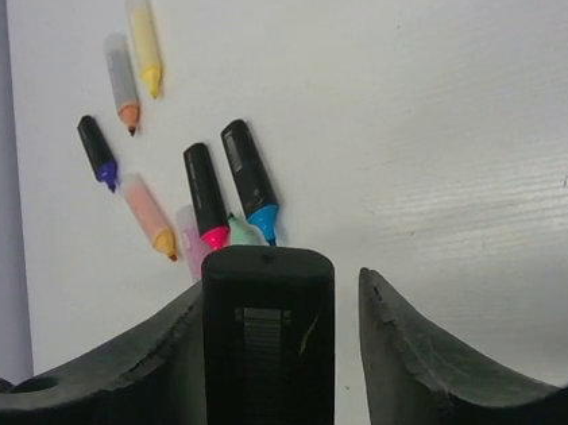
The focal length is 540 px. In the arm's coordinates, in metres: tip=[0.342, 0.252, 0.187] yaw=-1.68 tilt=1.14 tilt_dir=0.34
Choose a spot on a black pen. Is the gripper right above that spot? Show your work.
Black pen: at (269, 402)
Where the gripper would land: (517, 271)
Error right in the image ≈ 0.015 m (as if seen from straight overhead; perspective puts the point's pixel left of the landing spot)
Error up in the image ≈ -0.026 m
Image right, in the arm's axes = (cos(yaw), sin(yaw)) = (cos(-1.68), sin(-1.68)) = (-0.109, -0.994)
Image up, in the arm's axes = (-sin(yaw), cos(yaw)) = (0.994, -0.109)
Move = error right * image right + error up * image up = 0.015 * (-0.109, -0.994) + (-0.026) * (0.994, -0.109) = (-0.027, -0.012) m
Target = tip + move = (0.342, 0.252) + (-0.027, -0.012) = (0.315, 0.240) m
Length of the move = sqrt((-0.027)^2 + (-0.012)^2) = 0.030 m
Lined up (within 0.02 m)? 0.030 >= 0.02, so no
